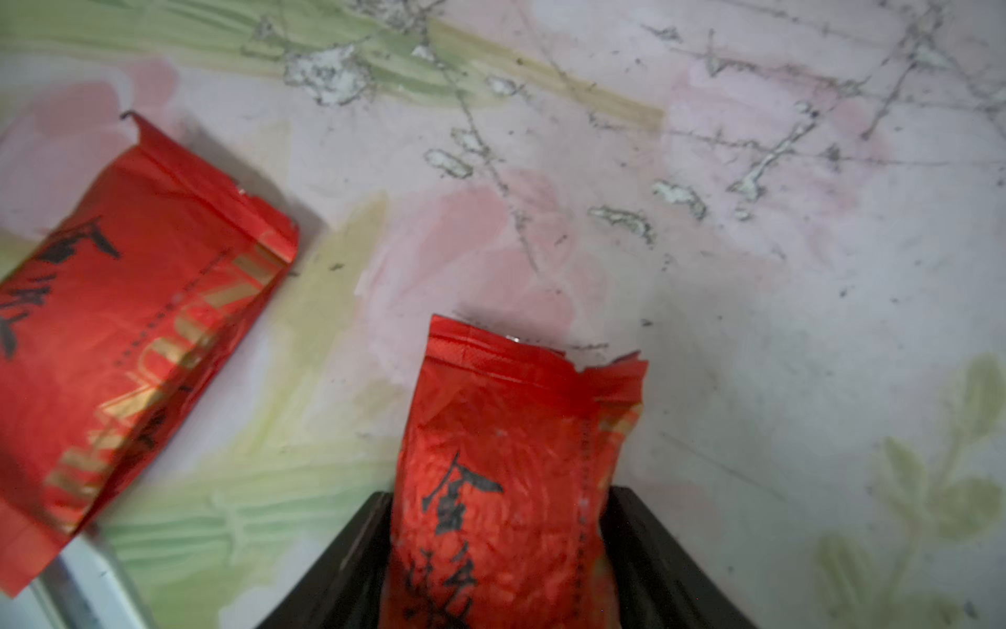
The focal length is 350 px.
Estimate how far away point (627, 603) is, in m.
0.082
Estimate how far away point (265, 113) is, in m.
0.112
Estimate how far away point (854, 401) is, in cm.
10.2
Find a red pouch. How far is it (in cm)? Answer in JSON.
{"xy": [518, 426], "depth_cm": 7.9}
